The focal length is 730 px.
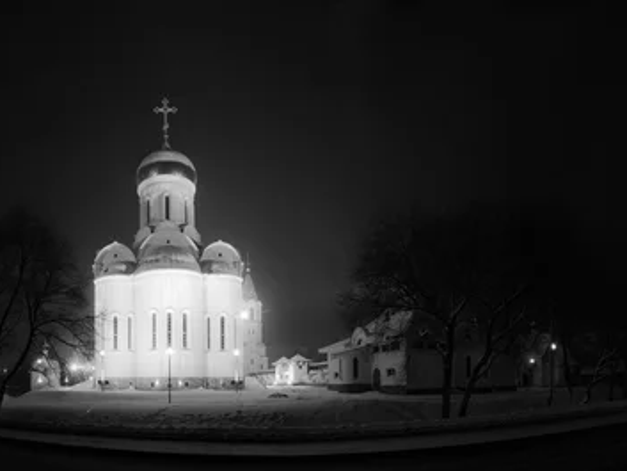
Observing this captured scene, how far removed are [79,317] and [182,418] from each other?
7029 mm

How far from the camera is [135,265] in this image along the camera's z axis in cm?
6920

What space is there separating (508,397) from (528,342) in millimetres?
16534

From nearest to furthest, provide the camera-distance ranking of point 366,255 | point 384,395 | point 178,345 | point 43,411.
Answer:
1. point 366,255
2. point 43,411
3. point 384,395
4. point 178,345

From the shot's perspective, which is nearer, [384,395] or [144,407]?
[144,407]

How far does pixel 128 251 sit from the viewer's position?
7052 centimetres

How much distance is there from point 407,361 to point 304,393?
30.7 ft

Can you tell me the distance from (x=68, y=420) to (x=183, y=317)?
29977 mm

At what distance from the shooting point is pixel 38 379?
2944 inches

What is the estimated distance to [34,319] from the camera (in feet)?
106

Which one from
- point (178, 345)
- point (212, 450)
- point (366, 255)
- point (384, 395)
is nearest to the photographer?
point (212, 450)

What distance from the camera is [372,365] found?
6097 cm

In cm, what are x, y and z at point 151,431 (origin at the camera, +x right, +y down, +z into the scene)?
(-399, 482, 1783)

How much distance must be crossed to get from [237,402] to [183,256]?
2547cm

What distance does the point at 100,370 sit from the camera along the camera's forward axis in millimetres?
66603

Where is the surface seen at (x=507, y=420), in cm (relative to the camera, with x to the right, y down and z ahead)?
(536, 513, 2062)

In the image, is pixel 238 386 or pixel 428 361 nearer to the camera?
pixel 428 361

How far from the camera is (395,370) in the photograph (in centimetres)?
5623

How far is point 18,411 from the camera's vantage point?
4006 centimetres

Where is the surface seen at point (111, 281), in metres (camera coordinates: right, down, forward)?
(-19.23, 4.40, 68.45)

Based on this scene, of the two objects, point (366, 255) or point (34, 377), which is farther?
point (34, 377)

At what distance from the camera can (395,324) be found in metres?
57.2

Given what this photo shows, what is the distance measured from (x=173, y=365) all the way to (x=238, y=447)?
164 ft
